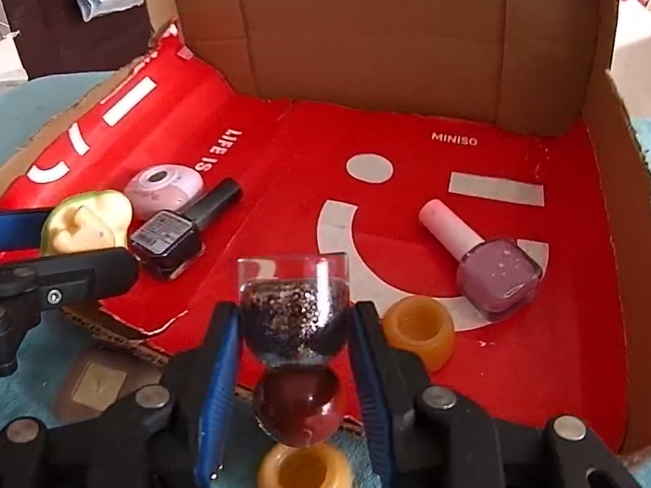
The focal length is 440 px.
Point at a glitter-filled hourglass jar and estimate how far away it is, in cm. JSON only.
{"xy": [293, 299], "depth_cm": 10.8}
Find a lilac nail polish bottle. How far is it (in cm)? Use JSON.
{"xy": [498, 276], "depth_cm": 19.3}
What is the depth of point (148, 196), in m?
0.27
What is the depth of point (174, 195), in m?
0.27
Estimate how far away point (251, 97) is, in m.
0.40
